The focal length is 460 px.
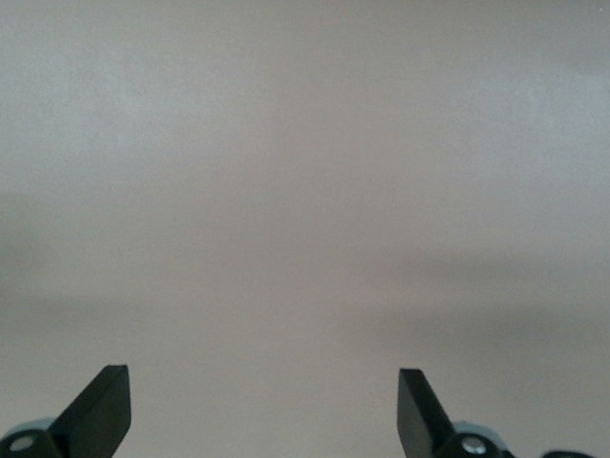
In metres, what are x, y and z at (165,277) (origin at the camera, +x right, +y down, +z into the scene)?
(-0.168, 0.059, 0.552)

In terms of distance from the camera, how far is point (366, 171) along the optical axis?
53.5 cm

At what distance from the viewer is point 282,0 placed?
50.8 centimetres

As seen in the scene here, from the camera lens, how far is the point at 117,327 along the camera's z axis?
56.1 centimetres

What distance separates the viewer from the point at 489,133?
52.9 cm

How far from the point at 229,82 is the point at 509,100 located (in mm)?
324

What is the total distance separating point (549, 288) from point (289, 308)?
31.4 centimetres

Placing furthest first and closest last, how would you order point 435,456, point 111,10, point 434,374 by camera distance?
point 434,374, point 111,10, point 435,456

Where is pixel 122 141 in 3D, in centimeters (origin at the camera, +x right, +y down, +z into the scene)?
(-21.5, -10.3, 52.9)

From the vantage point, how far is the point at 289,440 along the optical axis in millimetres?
581

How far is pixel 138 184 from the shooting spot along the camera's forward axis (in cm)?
53.7

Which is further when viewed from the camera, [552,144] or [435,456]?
[552,144]

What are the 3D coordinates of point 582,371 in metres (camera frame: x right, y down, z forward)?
(0.342, 0.175, 0.569)

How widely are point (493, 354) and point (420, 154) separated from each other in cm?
26.2

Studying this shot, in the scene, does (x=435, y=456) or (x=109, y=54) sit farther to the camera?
(x=109, y=54)

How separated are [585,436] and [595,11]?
0.512 meters

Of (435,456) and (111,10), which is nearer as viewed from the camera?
(435,456)

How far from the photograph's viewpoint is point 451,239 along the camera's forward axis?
546 millimetres

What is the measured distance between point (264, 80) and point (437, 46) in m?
0.201

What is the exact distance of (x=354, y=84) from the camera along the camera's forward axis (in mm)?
521

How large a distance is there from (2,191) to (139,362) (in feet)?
0.868

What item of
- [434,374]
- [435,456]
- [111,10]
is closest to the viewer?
[435,456]

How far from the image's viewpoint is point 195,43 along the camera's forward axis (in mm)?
514
